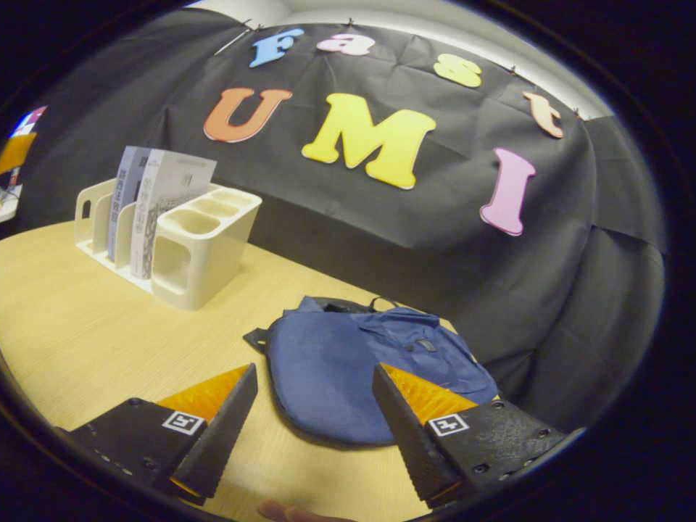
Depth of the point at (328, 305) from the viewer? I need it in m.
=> Around 0.434 m
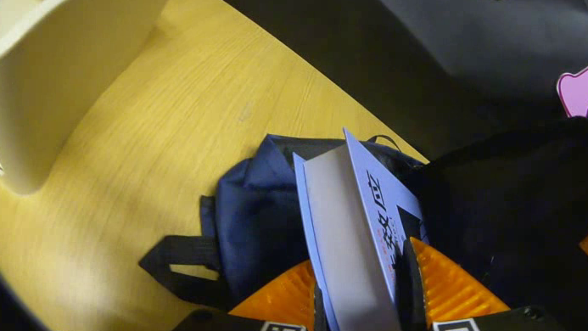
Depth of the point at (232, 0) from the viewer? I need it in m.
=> Around 0.381 m
